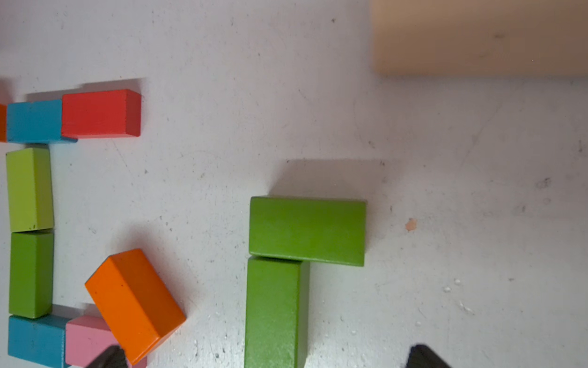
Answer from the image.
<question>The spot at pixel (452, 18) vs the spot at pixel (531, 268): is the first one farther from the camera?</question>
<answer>no</answer>
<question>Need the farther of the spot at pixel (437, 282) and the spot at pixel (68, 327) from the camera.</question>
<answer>I'd go with the spot at pixel (68, 327).</answer>
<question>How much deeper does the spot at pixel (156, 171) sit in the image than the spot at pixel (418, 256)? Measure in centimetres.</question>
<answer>About 4.0 centimeters further away.</answer>
